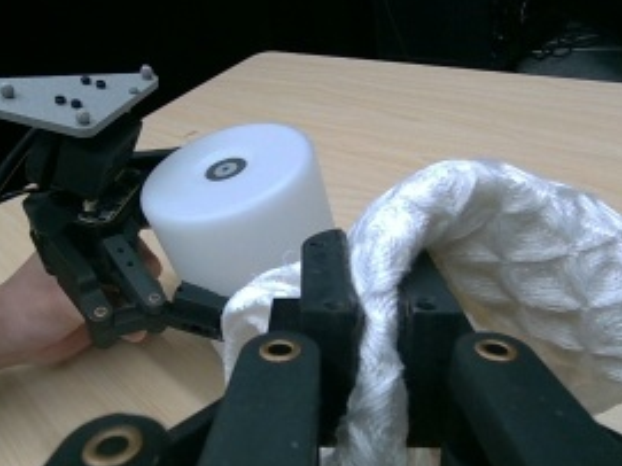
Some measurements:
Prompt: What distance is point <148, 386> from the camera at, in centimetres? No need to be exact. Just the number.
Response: 29

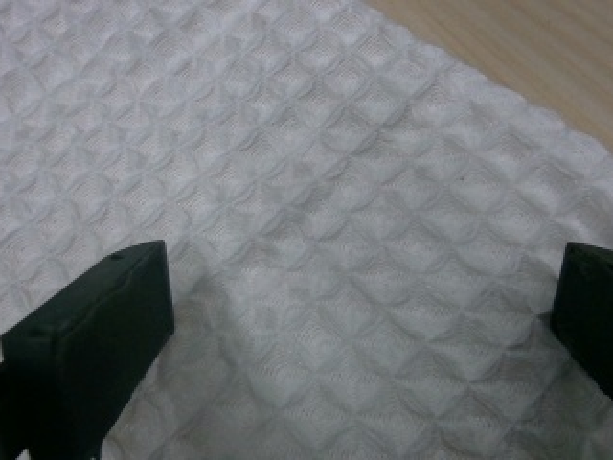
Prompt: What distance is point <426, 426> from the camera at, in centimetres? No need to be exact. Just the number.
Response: 9

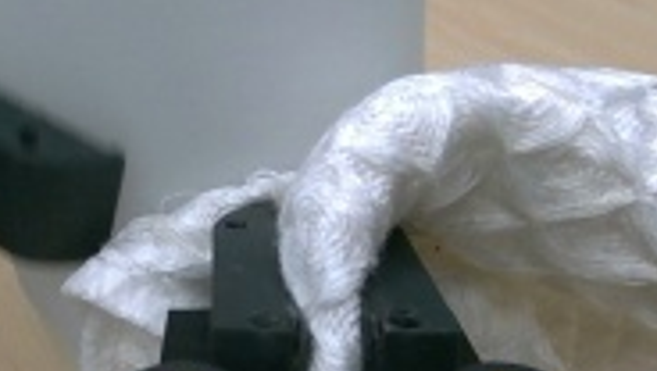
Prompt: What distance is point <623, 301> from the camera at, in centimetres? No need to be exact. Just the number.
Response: 11

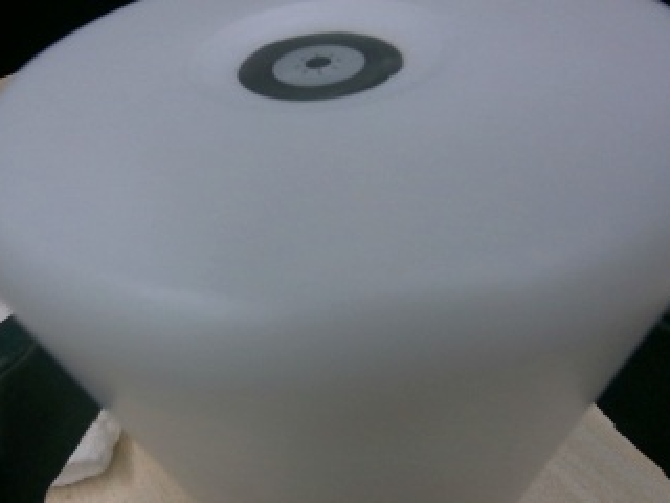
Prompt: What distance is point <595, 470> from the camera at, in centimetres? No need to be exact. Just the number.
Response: 13

